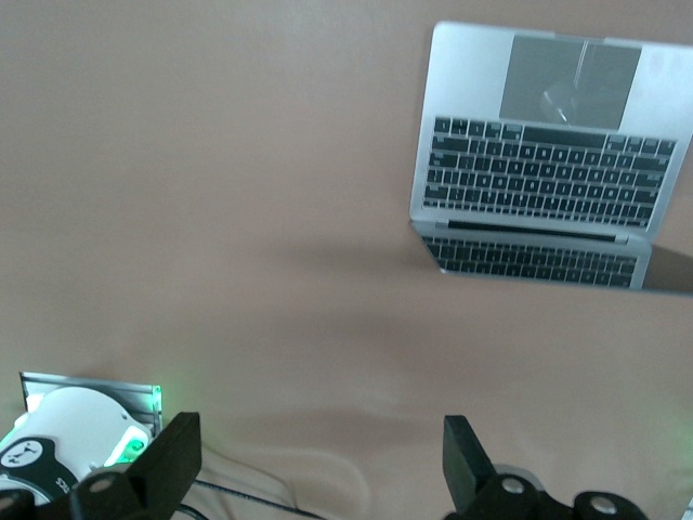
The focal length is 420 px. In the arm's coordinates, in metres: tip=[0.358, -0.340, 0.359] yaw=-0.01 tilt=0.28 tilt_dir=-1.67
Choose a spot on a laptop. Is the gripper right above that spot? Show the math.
Laptop: pixel (547, 163)
Where the gripper would land: (347, 208)
Error right in the image ≈ 0.228 m
Error up in the image ≈ 0.049 m
Image right, in the arm's axes = (cos(yaw), sin(yaw)) = (cos(-0.01), sin(-0.01)) = (1.000, -0.010)
Image up, in the arm's axes = (-sin(yaw), cos(yaw)) = (0.010, 1.000)
Move = error right × image right + error up × image up = 0.228 × (1.000, -0.010) + 0.049 × (0.010, 1.000) = (0.228, 0.047) m
Goal = tip + move = (0.358, -0.340) + (0.228, 0.047) = (0.586, -0.293) m
Distance to move = √(0.228² + 0.047²) = 0.233 m
Lined up (within 0.02 m)? 0.233 ≥ 0.02, so no
